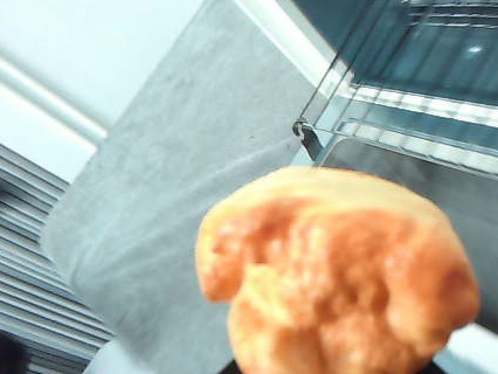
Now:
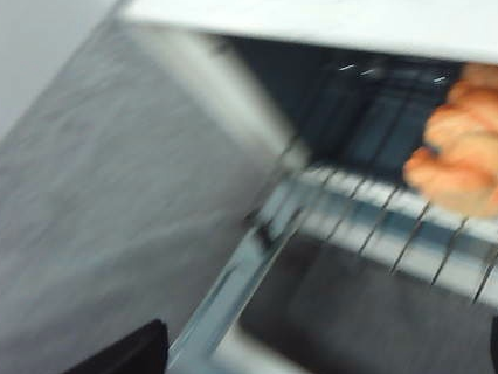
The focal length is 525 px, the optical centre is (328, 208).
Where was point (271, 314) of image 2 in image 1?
hidden
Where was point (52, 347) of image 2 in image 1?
[164, 251]
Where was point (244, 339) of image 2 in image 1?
hidden
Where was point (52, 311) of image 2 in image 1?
[164, 225]
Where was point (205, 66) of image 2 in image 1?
out of view
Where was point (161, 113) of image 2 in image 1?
[250, 65]
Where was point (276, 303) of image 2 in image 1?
hidden
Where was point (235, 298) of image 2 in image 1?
hidden
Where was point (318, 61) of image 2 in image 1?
out of view
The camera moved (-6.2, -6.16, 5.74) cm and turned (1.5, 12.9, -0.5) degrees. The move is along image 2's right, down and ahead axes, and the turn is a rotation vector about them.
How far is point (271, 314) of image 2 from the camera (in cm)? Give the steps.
In image 1: hidden, so can't triangulate
Estimated depth ~ 38.2 cm
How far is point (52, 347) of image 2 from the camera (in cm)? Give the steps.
In image 1: (164, 251)
Lens distortion: small
Corrected for the turn = (164, 251) rotated by (-1.5, -12.9, 0.5) degrees = (21, 268)
Shift in y = 268 - 347 = -79 px
Pixels from centre = 268 - 208 = 60 px
Depth = (focal length * move down - pixels from centre * move ahead) / shift = (525 * (-6.16) - 60 * 5.74) / (-79) = (-3234 - 344.4) / (-79) = -3578.4 / (-79) = 45.3 cm
